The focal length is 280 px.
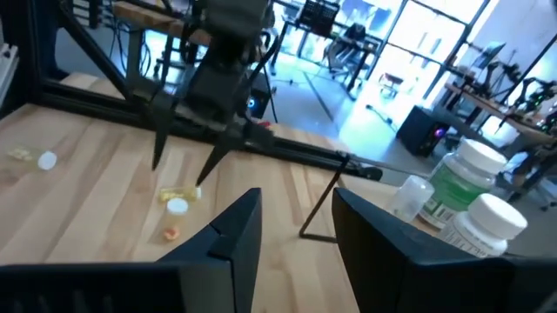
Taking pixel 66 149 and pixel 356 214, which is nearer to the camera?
pixel 356 214

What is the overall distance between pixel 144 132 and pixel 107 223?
247mm

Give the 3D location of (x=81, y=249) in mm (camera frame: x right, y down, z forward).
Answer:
(-239, 117, 341)

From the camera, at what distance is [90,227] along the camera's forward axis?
0.368 m

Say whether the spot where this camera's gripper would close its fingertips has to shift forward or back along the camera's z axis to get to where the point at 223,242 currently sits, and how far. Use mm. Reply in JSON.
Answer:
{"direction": "back", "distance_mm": 44}

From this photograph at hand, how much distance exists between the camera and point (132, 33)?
4.642 feet

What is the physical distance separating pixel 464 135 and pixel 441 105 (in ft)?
2.305

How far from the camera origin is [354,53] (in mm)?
4588

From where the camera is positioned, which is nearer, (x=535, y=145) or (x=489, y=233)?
(x=489, y=233)

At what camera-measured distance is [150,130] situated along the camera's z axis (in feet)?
1.942

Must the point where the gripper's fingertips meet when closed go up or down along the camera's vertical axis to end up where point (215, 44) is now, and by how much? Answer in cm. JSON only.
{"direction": "up", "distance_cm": 12.8}

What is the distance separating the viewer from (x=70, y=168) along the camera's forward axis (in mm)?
439

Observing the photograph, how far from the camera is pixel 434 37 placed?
14.570ft

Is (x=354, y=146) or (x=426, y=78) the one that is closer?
(x=354, y=146)

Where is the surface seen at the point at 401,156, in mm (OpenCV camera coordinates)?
(1423, 26, 3205)

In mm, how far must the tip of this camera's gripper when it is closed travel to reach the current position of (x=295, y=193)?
476

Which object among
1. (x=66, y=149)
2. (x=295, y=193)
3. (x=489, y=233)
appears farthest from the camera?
(x=295, y=193)

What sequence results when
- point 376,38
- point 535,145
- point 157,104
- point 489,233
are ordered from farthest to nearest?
1. point 376,38
2. point 535,145
3. point 157,104
4. point 489,233

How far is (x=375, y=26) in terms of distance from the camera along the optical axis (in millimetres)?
4424

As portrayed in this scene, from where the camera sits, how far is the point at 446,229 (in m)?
0.302

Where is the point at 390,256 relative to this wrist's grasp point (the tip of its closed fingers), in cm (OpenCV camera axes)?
(1.7, 0.6, -4.1)

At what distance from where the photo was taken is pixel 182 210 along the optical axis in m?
0.369

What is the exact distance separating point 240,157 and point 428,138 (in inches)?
126.50

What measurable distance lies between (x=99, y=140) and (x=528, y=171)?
3791 millimetres

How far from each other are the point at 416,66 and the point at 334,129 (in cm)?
249.2

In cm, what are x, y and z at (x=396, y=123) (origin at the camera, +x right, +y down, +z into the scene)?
(170.2, -43.8, 400.0)

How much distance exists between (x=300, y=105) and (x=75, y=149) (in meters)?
3.112
